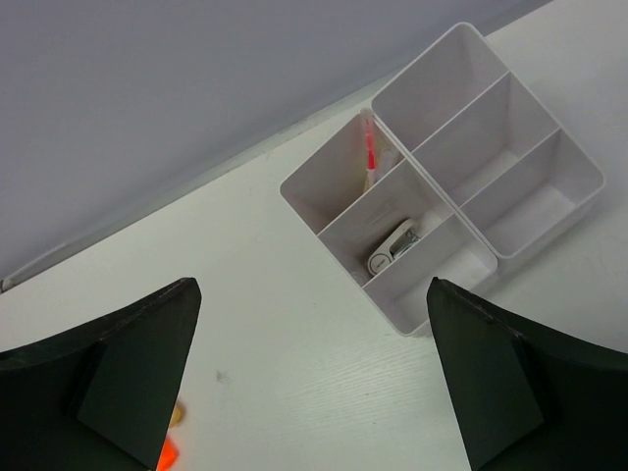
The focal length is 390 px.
[INFO] tool tip to the white organiser box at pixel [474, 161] along axis: 207 mm
[INFO] the white organiser box lateral offset relative to the gripper: right: 152 mm
